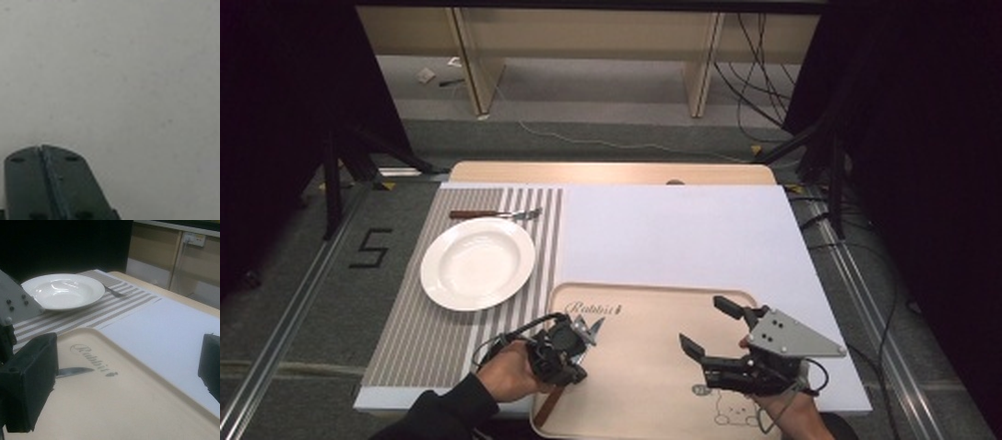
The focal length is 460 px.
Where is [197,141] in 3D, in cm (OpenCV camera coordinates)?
(2.2, 0.9, 12.7)

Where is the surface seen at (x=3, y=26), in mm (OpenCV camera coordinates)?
(-26, -21, 112)

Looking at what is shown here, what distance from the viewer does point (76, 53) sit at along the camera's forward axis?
0.386 feet

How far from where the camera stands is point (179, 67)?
127 millimetres

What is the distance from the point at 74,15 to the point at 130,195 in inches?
1.88

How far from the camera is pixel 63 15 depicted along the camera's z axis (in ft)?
0.386

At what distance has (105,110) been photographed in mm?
118

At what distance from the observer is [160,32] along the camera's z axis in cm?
12.7

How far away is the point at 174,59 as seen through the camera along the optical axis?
127 millimetres

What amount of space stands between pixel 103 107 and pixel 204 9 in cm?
3.9

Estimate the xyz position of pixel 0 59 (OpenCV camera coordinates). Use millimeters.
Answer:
(-27, -12, 110)

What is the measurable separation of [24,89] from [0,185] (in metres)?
0.028

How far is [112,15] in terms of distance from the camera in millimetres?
122

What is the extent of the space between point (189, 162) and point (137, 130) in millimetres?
16

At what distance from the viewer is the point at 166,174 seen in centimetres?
12.2

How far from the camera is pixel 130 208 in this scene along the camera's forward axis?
117 mm
